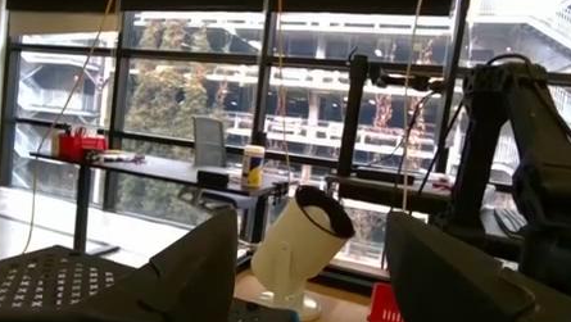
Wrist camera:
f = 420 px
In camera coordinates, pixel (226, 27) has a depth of 3.31m.
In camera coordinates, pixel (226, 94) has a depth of 3.35m.
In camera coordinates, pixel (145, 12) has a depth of 3.51m.
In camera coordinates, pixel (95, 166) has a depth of 2.34m.
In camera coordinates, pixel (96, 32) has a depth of 3.62m.
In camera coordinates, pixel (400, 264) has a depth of 0.10m.
